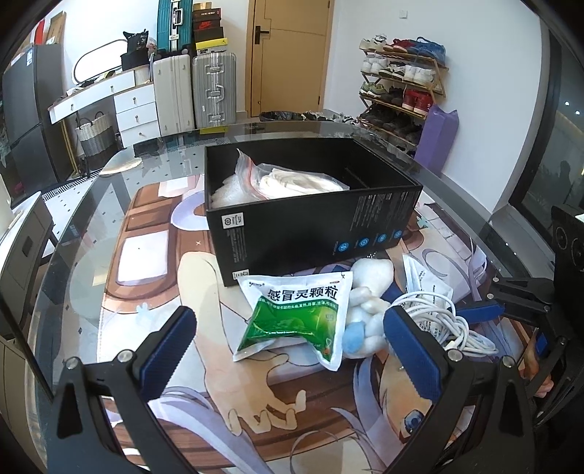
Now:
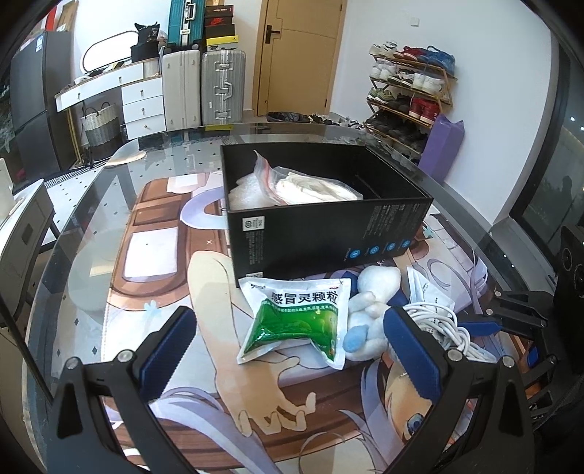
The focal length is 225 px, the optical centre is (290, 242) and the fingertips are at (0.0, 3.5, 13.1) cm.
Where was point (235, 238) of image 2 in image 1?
[217, 237]
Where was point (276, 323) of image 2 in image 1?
[268, 320]
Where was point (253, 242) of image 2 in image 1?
[234, 239]
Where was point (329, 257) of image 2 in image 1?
[317, 252]
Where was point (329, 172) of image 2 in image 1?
[316, 166]
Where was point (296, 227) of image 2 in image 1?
[279, 222]
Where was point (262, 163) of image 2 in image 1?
[244, 161]
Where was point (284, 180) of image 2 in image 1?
[267, 176]
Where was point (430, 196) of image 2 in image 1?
[419, 184]
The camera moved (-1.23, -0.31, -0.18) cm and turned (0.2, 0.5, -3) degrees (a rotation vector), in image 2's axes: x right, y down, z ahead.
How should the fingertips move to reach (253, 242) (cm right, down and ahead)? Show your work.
Same point in image 1: (234, 239)
Lens distortion: small
With the camera's turn undone = (234, 239) rotated by (-0.2, -0.5, 3) degrees = (232, 237)
Parallax in x = 232 − 253 = -21 px
Pixels from centre = 232 − 290 = -58 px
Depth = (focal length × move right − pixels from centre × move ahead) ÷ parallax = (225 × (-1.23) − (-58) × (-0.18)) ÷ (-21) = (-276.75 − 10.44) ÷ (-21) = -287.19 ÷ (-21) = 13.7 cm
Right of the camera = (x − centre x) × depth ÷ focal length = (253 − 290) × 13.7 ÷ 225 = -2.3 cm
Down from the camera = (y − centre y) × depth ÷ focal length = (242 − 242) × 13.7 ÷ 225 = 0.0 cm
From the fingertips = (right, down, depth) − fingertips = (-2.3, 0.0, 13.7) − (0.0, 3.5, 13.1) = (-2.3, -3.5, 0.6) cm
Between the fingers? no
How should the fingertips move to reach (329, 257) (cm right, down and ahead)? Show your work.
Same point in image 1: (317, 252)
Lens distortion: small
With the camera's turn undone = (317, 252) rotated by (-0.2, -0.5, 3) degrees = (314, 254)
Parallax in x = 314 − 329 = -15 px
Pixels from centre = 314 − 290 = 24 px
Depth = (focal length × move right − pixels from centre × move ahead) ÷ parallax = (225 × (-1.23) − 24 × (-0.18)) ÷ (-15) = (-276.75 − (-4.32)) ÷ (-15) = -272.43 ÷ (-15) = 18.2 cm
Right of the camera = (x − centre x) × depth ÷ focal length = (329 − 290) × 18.2 ÷ 225 = 3.2 cm
Down from the camera = (y − centre y) × depth ÷ focal length = (257 − 242) × 18.2 ÷ 225 = 1.2 cm
From the fingertips = (right, down, depth) − fingertips = (3.2, 1.2, 18.2) − (0.0, 3.5, 13.1) = (3.2, -2.3, 5.1) cm
Between the fingers? no
